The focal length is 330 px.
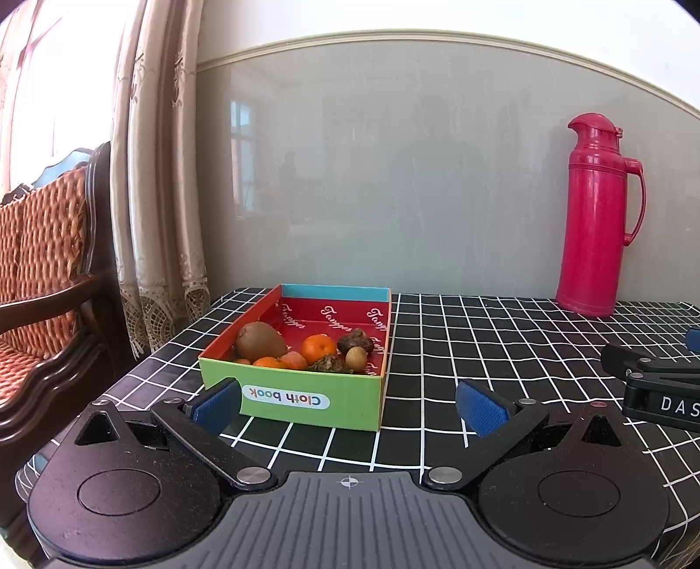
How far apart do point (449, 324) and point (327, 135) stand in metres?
0.42

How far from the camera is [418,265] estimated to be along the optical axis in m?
0.64

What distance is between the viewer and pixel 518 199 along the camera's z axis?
22.17 inches

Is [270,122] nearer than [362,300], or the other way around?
[362,300]

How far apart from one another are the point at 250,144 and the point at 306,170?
0.14 metres

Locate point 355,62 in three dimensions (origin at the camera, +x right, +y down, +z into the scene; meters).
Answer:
(0.010, -0.482, 0.527)

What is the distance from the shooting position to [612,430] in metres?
0.06

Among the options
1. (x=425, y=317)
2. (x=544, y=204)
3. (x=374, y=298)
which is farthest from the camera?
(x=544, y=204)

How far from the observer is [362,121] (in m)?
0.57

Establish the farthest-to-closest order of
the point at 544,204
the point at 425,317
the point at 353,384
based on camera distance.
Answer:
the point at 544,204, the point at 425,317, the point at 353,384

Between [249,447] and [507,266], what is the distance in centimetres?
57.4

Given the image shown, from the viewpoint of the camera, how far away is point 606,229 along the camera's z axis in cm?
44.3

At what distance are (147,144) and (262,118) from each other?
0.25m

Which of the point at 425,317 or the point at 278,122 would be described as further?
the point at 278,122

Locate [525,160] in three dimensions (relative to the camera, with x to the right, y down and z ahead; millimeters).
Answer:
(346, -280, 536)

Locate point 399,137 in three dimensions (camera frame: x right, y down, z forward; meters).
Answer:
(0.094, -0.318, 0.568)

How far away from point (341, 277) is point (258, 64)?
514 mm

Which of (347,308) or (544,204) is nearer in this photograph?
(347,308)

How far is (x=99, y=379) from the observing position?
58.5cm

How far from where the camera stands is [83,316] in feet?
1.90

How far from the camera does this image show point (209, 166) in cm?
64.2

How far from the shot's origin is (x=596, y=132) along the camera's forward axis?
0.41 meters
